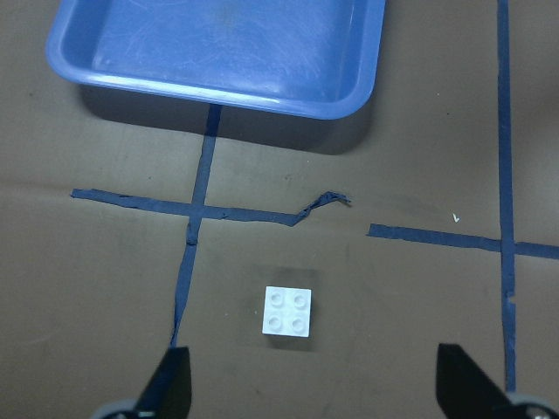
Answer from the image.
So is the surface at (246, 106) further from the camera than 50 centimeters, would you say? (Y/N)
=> N
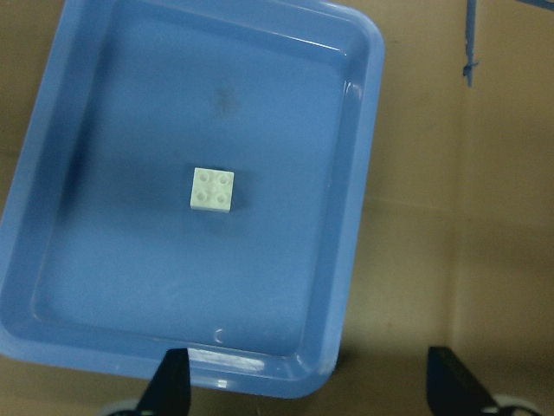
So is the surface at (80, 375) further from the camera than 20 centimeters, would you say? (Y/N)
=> Y
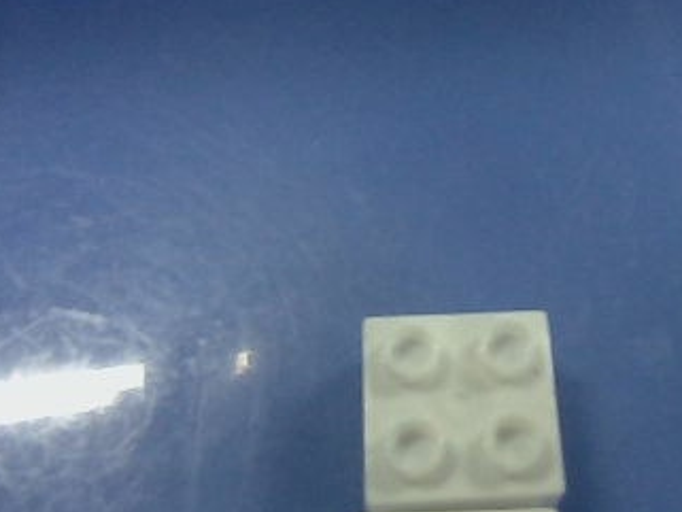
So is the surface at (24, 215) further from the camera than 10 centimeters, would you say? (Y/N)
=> Y
